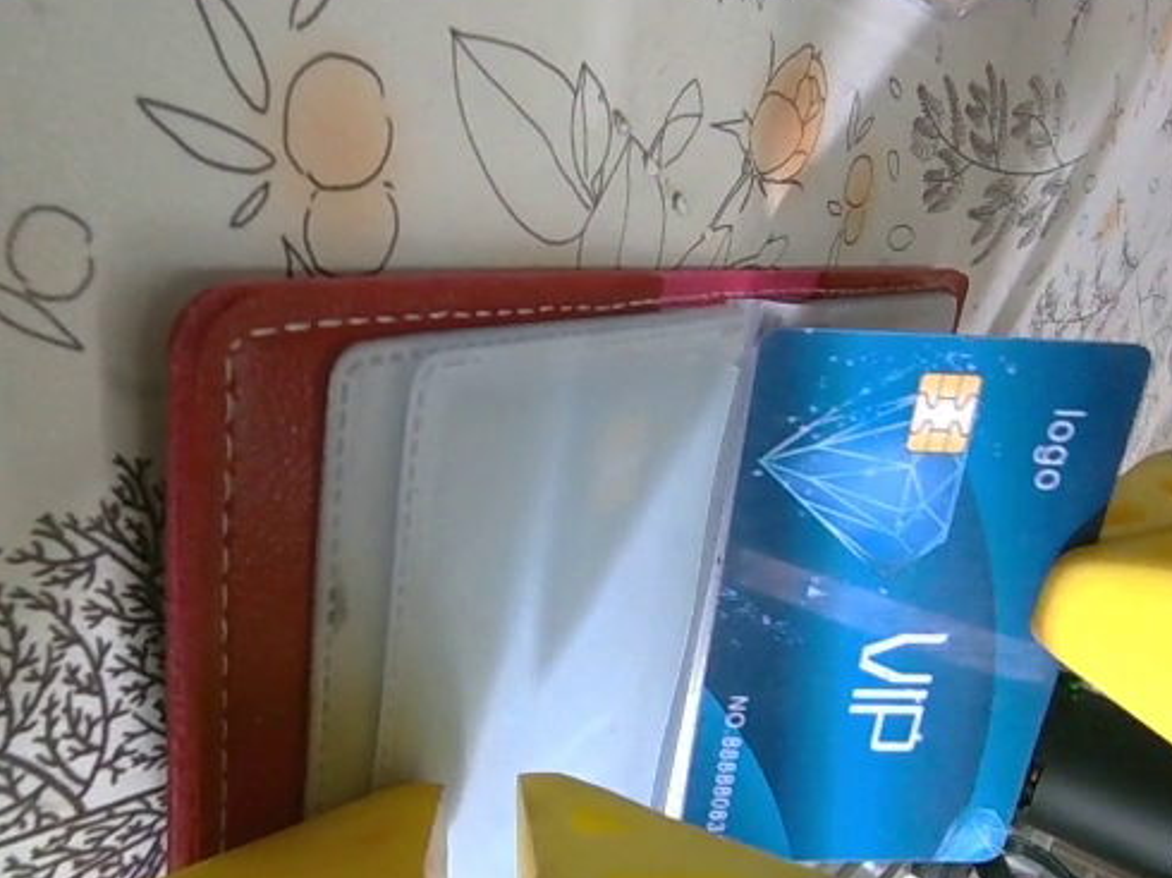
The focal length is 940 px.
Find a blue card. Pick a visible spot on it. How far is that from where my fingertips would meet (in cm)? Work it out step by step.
Where the fingertips would meet: pixel (482, 823), depth: about 9.4 cm
Blue card: pixel (900, 575), depth: about 13.0 cm
Forward = object depth - fingertip depth = 13.0 - 9.4 = 3.6 cm
Right of the fingertips: about 5.9 cm
Down from the fingertips: about -2.1 cm
Distance = sqrt(forward^2 + right^2 + down^2) = sqrt(3.6^2 + 5.9^2 + (-2.1)^2) = 7.2 cm
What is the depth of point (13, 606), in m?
0.065
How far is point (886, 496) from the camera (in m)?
0.126
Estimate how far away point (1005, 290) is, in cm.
20.8
